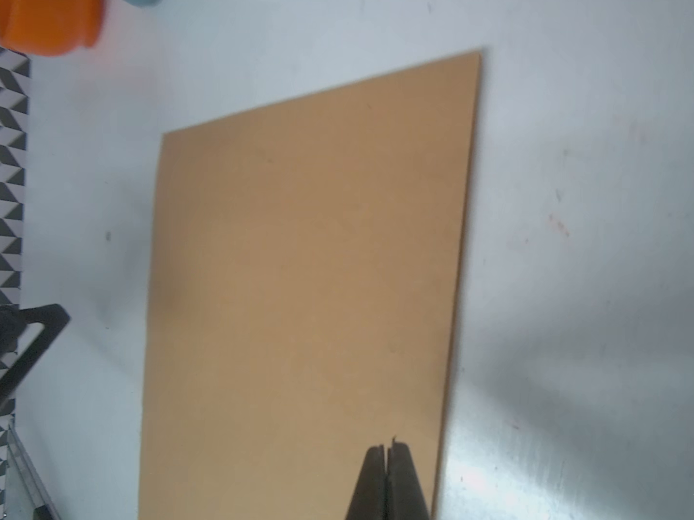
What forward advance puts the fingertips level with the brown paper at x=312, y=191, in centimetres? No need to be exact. Around 10cm.
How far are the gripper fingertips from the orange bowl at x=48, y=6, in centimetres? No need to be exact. Around 40cm.
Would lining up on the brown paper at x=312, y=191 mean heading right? No.
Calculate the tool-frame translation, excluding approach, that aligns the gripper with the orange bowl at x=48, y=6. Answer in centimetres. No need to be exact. Left 26cm / up 15cm.
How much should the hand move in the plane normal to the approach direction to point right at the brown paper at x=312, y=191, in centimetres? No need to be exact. Left 3cm / up 5cm.
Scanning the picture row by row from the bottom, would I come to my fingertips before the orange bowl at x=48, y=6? Yes.
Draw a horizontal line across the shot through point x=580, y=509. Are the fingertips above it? Yes.
